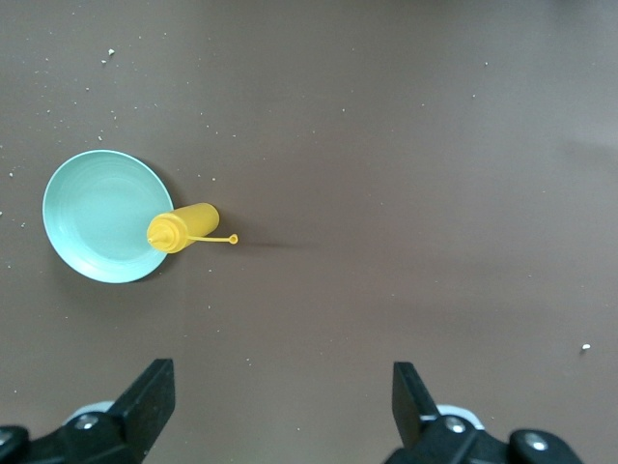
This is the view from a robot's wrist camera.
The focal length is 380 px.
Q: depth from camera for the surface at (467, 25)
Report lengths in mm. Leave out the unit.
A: 516
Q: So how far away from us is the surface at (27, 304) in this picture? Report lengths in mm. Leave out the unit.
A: 604
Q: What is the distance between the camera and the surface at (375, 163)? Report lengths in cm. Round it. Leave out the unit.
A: 55
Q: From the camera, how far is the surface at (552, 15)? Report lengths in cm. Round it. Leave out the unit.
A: 51
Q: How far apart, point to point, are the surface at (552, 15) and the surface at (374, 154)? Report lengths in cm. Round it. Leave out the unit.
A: 31
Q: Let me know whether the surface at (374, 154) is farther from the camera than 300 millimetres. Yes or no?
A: Yes.
